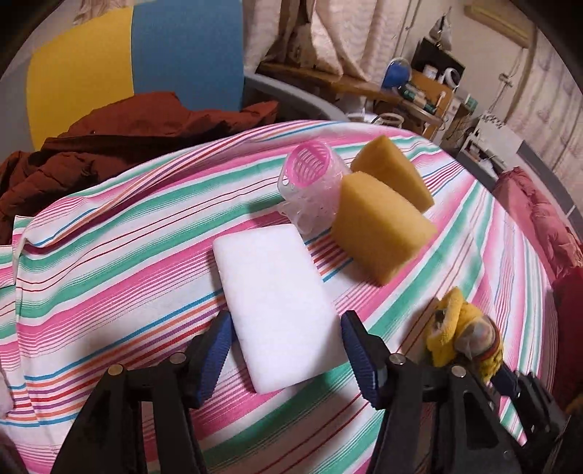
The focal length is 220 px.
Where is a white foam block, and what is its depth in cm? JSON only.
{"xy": [286, 321], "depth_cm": 11.4}
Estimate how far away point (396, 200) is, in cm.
13.2
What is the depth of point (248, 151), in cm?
21.7
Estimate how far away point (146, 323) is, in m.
0.110
